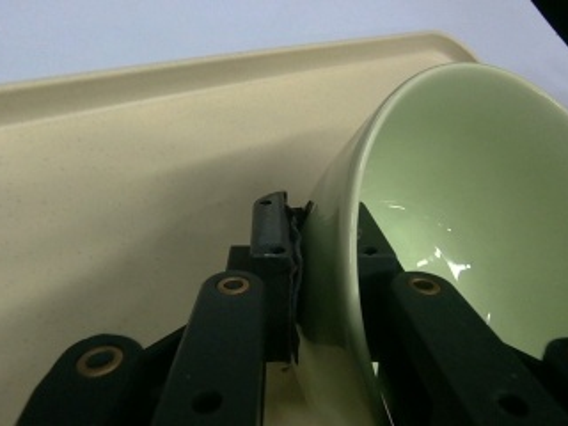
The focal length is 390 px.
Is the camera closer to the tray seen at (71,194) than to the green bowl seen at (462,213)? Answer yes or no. yes
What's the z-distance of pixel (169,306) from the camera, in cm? 12.6 centimetres
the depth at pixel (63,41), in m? 0.153 metres
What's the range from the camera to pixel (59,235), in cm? 12.0 centimetres
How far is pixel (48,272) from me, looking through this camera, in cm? 11.4 centimetres
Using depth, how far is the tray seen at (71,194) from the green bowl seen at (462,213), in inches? 6.3 inches
